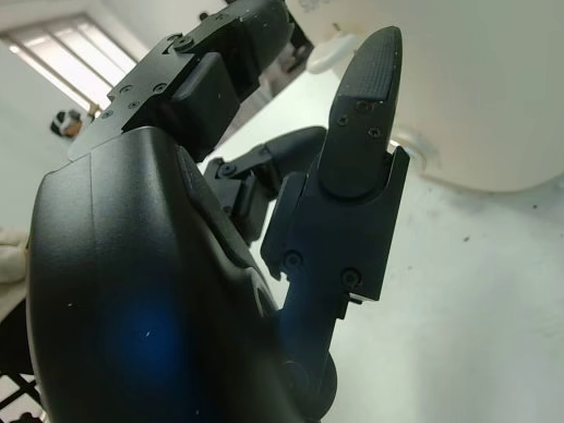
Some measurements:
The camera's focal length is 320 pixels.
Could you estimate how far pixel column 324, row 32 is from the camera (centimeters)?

17.3 cm.

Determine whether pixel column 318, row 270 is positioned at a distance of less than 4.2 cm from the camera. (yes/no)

No.

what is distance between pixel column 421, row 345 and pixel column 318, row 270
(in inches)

4.9 in.

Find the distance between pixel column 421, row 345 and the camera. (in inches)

6.6 in.

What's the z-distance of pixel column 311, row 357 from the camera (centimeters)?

7.2 cm.

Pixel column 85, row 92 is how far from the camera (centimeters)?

360.7 cm.

